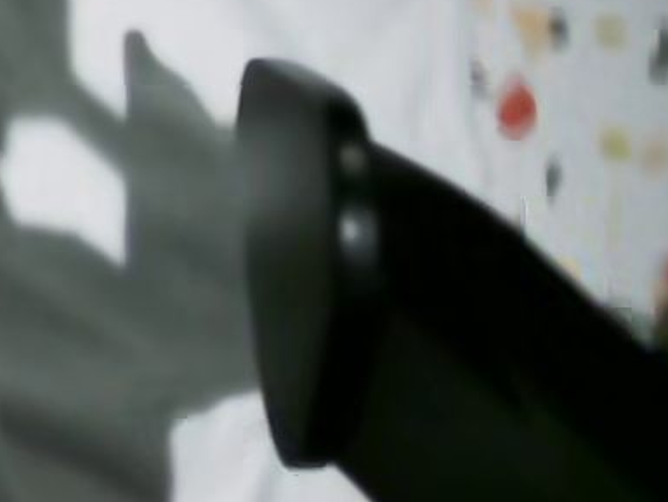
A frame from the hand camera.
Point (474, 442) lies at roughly 78mm from the camera.
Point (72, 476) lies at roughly 227mm from the camera.
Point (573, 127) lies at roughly 290mm from the camera.
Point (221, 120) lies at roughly 242mm from the camera.
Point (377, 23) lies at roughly 261mm from the camera.
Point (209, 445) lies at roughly 242mm from the camera.
